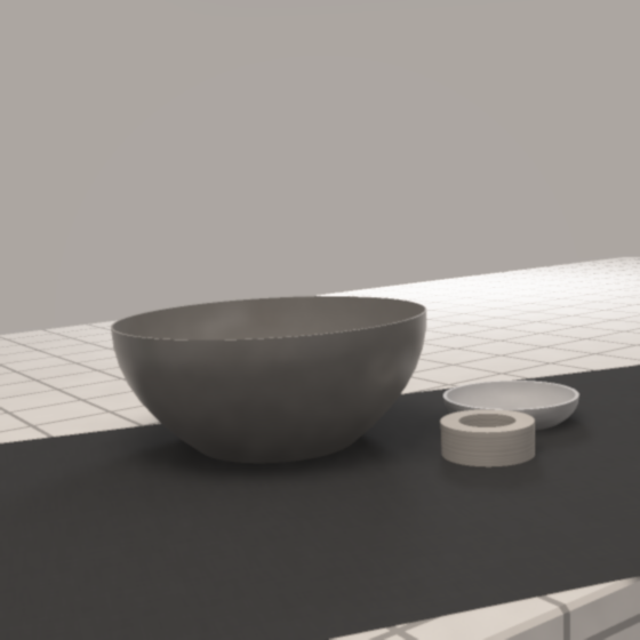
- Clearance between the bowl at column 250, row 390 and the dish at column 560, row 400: 3 cm
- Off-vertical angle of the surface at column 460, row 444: 0°
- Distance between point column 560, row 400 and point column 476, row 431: 13 cm
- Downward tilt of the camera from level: 8°
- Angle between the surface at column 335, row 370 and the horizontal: 77°
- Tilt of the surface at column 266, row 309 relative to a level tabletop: 86°
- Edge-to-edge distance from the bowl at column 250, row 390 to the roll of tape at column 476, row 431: 3 cm
